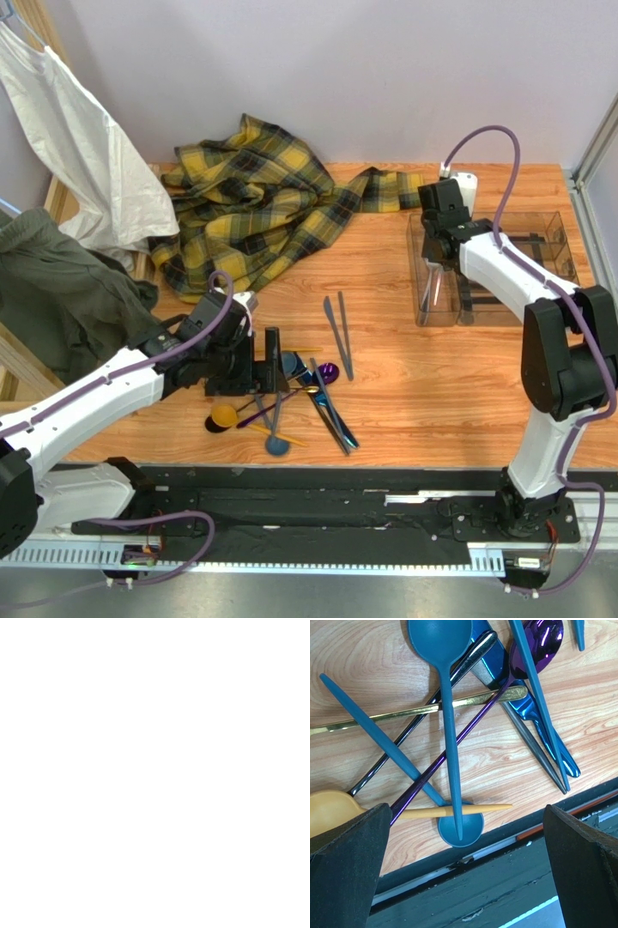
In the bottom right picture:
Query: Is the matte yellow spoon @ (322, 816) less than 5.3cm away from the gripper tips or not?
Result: No
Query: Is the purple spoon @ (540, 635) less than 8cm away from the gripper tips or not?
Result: No
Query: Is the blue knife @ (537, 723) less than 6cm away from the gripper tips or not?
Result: No
